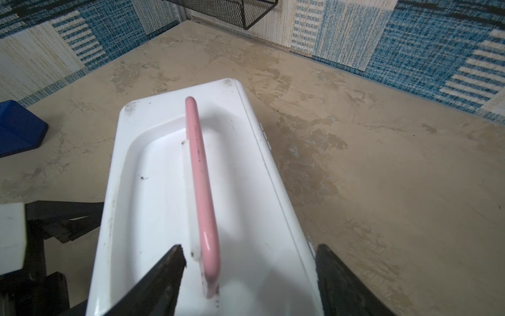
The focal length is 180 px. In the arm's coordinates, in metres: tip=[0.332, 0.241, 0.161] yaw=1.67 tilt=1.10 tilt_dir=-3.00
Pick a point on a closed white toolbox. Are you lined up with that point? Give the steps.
Closed white toolbox: at (152, 191)
Spot straight below the gripper: (249, 262)
Error right in the image ≈ -0.082 m
Error up in the image ≈ 0.049 m
Image right, in the arm's axes = (cos(yaw), sin(yaw)) = (cos(1.67), sin(1.67)) = (-0.099, 0.995)
Image up, in the arm's axes = (-sin(yaw), cos(yaw)) = (-0.995, -0.099)
Move = error right × image right + error up × image up = -0.082 × (-0.099, 0.995) + 0.049 × (-0.995, -0.099) = (-0.041, -0.086) m
Goal = tip + move = (0.332, 0.241) + (-0.041, -0.086) = (0.291, 0.155) m
Distance to move = √((-0.041)² + (-0.086)²) = 0.095 m
Lined up (within 0.02 m)? 0.095 ≥ 0.02, so no
